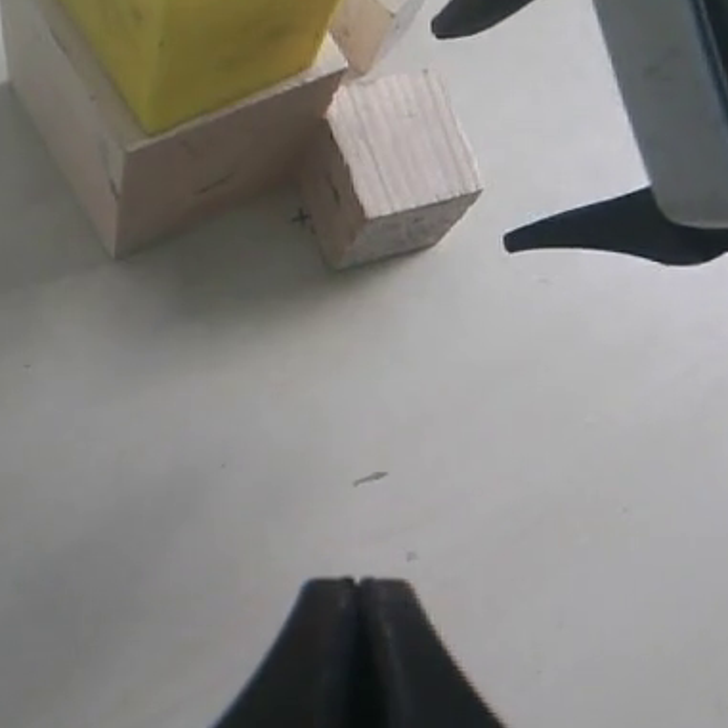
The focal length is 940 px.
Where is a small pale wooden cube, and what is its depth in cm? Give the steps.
Position in the image: (390, 178)
Endpoints: (363, 81), (407, 252)
Size in the image = √((407 - 363)² + (252 - 81)²) = 177 px
Real size ≈ 6.5 cm
Distance from the camera = focal length × real size / size in the image = 940 × 6.5 / 177 = 34.5 cm
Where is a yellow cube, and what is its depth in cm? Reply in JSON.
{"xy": [188, 48], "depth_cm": 24.4}
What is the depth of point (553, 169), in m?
0.41
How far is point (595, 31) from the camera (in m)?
0.43
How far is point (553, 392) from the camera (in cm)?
37.9
